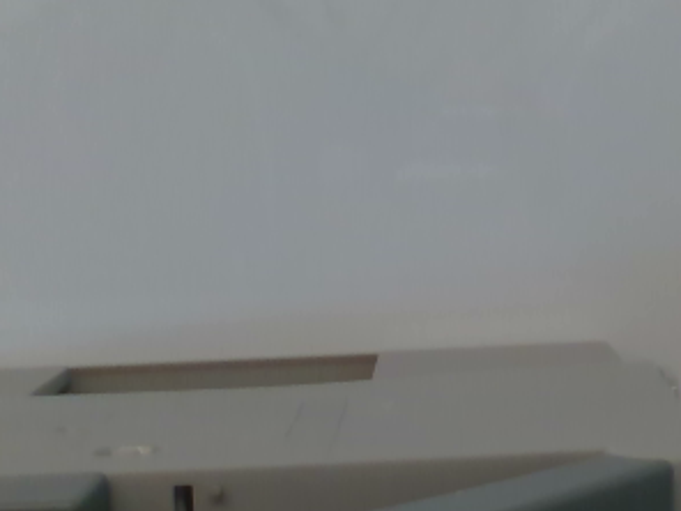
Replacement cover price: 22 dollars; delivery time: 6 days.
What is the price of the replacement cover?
The replacement cover costs 22 dollars.
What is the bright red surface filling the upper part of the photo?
The surface filling the upper part isn't bright red; it is a plain, pale grey.
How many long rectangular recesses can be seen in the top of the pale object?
There is one long rectangular recess.
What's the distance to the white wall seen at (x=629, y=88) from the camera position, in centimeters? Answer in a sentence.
I'd say 49.3cm.
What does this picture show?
It shows a blurry close view of a pale grey object with a long recess in its top, in front of a plain, light grey background.
